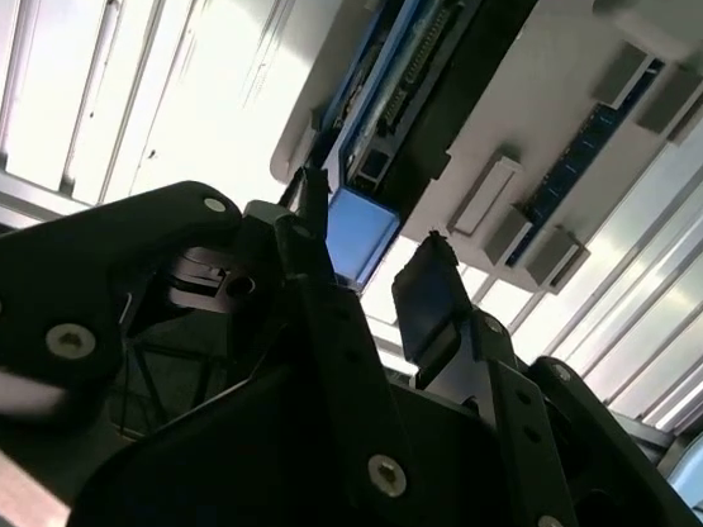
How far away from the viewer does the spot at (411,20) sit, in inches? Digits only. 6.2
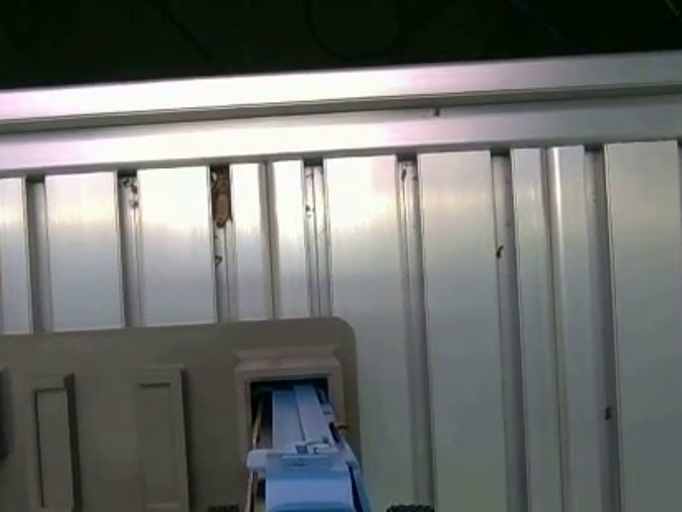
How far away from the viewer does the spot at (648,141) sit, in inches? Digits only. 11.5
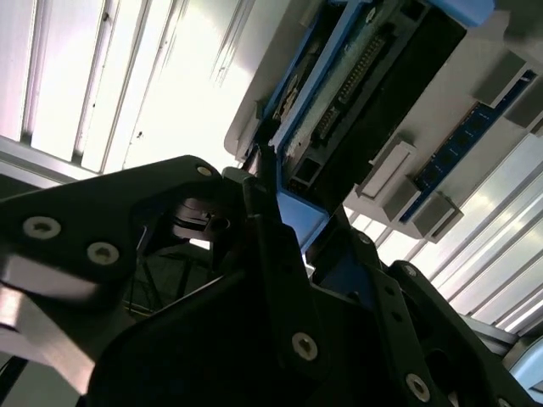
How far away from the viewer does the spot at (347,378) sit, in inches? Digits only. 2.7
